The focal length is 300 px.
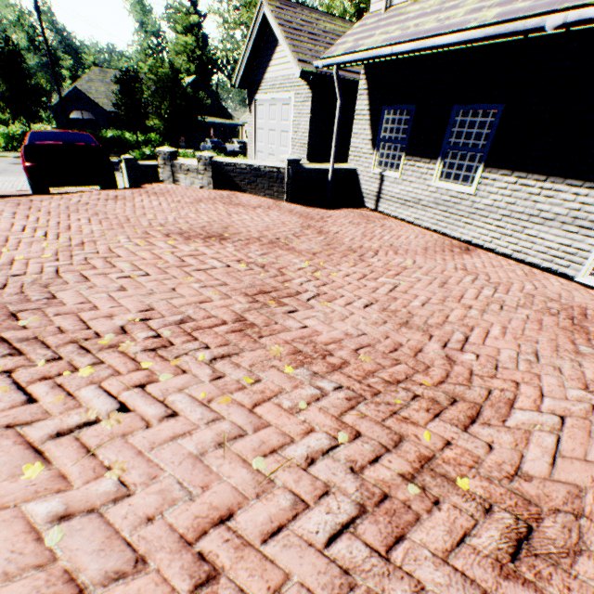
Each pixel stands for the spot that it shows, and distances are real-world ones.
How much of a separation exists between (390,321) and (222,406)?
2.18 metres

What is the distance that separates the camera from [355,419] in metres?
2.23

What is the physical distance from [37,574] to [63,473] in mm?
455

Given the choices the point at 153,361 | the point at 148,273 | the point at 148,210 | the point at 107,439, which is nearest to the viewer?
the point at 107,439

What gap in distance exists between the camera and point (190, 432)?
1.98 metres

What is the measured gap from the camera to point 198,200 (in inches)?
278

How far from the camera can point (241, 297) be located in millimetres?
3537

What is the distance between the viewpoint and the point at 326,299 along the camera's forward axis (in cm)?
376

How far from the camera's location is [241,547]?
148 centimetres

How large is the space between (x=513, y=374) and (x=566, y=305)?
245cm

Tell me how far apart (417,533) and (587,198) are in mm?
5919

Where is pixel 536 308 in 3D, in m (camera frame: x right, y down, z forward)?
(3.40, 0.16, 4.21)

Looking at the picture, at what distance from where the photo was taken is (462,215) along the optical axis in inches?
258

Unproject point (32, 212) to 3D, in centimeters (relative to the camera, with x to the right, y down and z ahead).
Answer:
(-489, -157, 550)

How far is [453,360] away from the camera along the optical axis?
9.85 feet

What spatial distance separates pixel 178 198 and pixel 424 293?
6032mm

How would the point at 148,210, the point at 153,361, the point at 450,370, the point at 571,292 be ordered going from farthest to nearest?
the point at 148,210 → the point at 571,292 → the point at 450,370 → the point at 153,361

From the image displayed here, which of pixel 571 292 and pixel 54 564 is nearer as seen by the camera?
pixel 54 564

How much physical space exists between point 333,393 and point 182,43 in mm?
80444

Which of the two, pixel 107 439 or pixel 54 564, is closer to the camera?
pixel 54 564

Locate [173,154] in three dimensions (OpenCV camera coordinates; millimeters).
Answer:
(-3514, -4040, 8422)

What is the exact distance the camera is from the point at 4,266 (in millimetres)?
3553

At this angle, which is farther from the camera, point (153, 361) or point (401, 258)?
point (401, 258)
